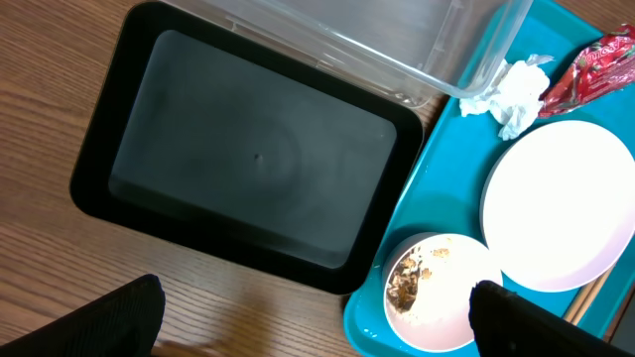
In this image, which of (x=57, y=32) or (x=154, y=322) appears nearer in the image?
(x=154, y=322)

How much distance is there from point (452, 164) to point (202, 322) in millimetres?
310

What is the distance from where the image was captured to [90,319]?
0.066 m

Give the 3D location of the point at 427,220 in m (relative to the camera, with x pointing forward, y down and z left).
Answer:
(0.346, 0.044, -0.116)

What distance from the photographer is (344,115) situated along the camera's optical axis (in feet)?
1.053

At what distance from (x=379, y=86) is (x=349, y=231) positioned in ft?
0.495

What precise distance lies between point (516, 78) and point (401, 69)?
0.155 m

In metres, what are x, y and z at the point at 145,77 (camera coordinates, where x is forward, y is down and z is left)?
(0.296, -0.095, 0.161)

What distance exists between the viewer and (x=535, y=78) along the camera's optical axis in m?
0.309

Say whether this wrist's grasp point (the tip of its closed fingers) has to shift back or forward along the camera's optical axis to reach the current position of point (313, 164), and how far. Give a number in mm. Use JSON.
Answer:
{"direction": "forward", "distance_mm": 229}

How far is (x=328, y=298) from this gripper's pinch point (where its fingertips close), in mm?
267

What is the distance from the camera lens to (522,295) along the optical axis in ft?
1.221

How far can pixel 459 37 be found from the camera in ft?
1.068

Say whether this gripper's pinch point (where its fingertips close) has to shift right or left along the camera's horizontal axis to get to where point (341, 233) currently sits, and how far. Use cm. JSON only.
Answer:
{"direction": "right", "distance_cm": 2.5}

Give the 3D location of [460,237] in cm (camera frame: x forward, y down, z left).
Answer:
(31.5, 5.6, -13.9)

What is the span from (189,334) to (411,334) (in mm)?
229

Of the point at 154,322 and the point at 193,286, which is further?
the point at 193,286

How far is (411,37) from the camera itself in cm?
32.2

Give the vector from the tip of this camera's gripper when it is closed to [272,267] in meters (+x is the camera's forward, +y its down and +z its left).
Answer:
(0.225, 0.053, 0.045)

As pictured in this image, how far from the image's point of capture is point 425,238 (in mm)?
316

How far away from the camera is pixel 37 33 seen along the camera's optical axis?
28.4 centimetres

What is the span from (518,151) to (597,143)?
93 millimetres

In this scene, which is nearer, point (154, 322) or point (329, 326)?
point (154, 322)

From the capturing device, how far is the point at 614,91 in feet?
1.165

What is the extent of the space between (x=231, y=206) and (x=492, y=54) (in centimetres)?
25.9
